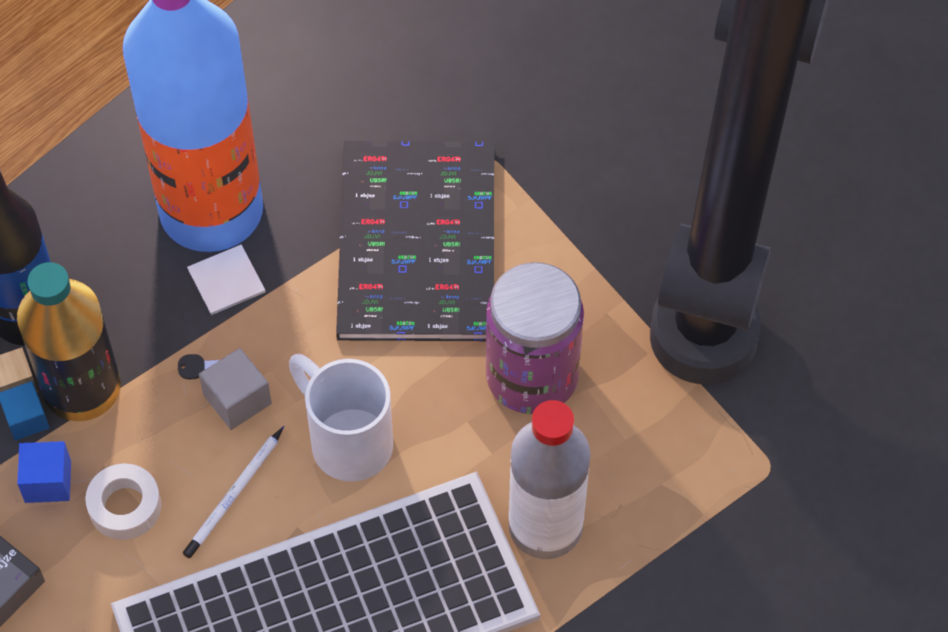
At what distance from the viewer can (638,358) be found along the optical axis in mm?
1893

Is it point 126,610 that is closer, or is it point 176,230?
point 126,610

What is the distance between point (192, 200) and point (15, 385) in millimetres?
205

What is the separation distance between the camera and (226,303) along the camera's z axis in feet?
6.28

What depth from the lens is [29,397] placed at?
1844 mm

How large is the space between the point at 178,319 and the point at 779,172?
52.4 centimetres

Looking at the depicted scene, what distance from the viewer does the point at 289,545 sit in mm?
1797

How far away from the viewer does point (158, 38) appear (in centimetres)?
171.8

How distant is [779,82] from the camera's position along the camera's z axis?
1.61 meters

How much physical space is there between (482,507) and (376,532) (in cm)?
8.5

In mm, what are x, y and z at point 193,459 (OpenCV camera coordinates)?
(-223, 114, 1848)

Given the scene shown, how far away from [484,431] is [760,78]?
40.7cm

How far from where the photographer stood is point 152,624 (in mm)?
1761

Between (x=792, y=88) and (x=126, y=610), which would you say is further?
(x=792, y=88)

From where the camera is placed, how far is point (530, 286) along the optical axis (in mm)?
1782

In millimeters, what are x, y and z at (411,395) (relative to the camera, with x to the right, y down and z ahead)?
(-50, 64, 1876)
